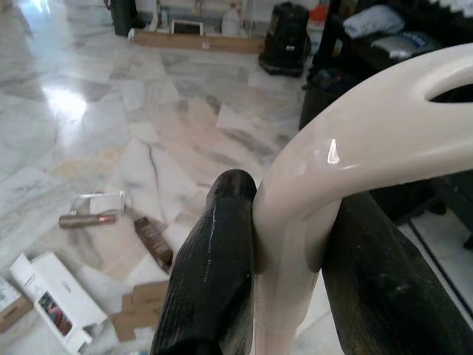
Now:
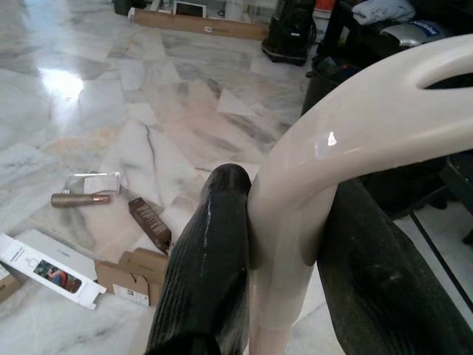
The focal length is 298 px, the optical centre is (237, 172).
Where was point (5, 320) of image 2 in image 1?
[18, 341]
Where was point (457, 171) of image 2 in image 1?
[448, 181]
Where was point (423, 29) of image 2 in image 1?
[412, 41]
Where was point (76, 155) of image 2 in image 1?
[81, 176]
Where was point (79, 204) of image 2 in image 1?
[86, 224]
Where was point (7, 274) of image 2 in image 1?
[20, 295]
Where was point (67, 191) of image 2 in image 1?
[74, 212]
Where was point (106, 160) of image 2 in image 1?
[111, 180]
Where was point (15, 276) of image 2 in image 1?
[27, 298]
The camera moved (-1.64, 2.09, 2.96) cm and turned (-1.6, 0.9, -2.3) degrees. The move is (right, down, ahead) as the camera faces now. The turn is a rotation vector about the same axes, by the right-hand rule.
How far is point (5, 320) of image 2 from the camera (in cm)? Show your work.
In image 1: (18, 341)
Lens distortion: small
Corrected for the turn = (18, 341) rotated by (1.6, -0.9, 2.3) degrees = (8, 323)
Parallax in x = 8 - 5 = 3 px, too small to triangulate
Estimated depth ≈ 65.0 cm
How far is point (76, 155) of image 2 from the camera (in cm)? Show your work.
In image 1: (81, 176)
Lens distortion: small
Corrected for the turn = (81, 176) rotated by (1.6, -0.9, 2.3) degrees = (75, 161)
Parallax in y = 161 - 155 = 6 px, too small to triangulate
Estimated depth ≈ 103.3 cm
